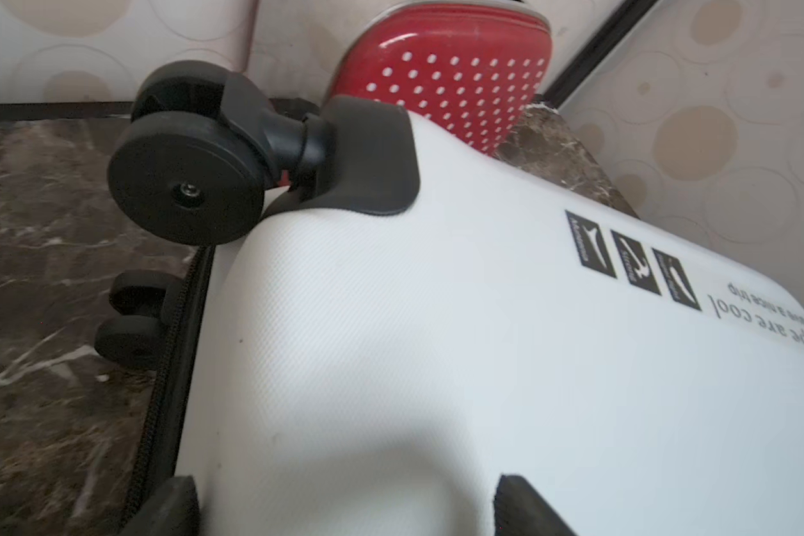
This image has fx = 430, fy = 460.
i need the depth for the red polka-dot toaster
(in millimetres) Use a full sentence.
Along the camera's viewing axis, the red polka-dot toaster is 298 millimetres out.
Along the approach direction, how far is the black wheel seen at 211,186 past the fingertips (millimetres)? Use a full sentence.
Only counting the approach direction, the black wheel seen at 211,186 is forward of the fingertip plane by 75 millimetres.
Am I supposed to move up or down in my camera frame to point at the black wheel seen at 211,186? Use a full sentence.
Seen from the hand camera, aiming at the black wheel seen at 211,186 calls for a shift up.
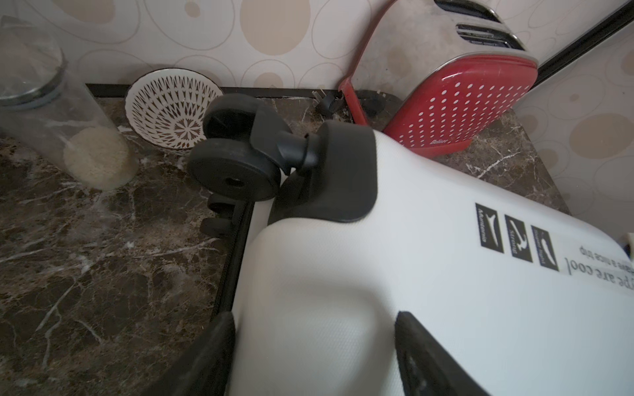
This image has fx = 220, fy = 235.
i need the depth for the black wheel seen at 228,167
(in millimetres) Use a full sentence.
Along the camera's viewing axis, the black wheel seen at 228,167 is 114 millimetres out.
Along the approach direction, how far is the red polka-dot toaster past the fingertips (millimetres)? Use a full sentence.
Only counting the approach direction, the red polka-dot toaster is forward of the fingertip plane by 261 millimetres.
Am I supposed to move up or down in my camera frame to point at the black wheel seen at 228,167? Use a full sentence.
Seen from the hand camera, aiming at the black wheel seen at 228,167 calls for a shift up.
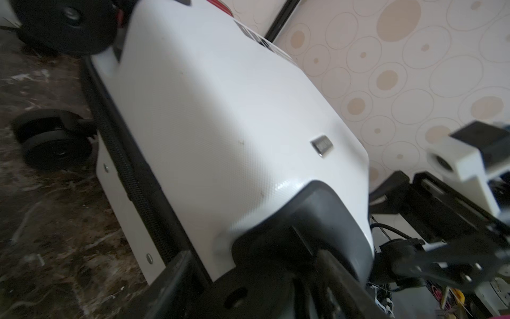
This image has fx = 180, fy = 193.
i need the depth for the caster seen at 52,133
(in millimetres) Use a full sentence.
Along the camera's viewing axis, the caster seen at 52,133 is 191 millimetres out.
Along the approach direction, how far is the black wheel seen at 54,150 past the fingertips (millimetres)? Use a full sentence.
Only counting the approach direction, the black wheel seen at 54,150 is forward of the fingertip plane by 117 millimetres.
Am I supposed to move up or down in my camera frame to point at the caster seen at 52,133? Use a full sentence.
Seen from the hand camera, aiming at the caster seen at 52,133 calls for a shift up.
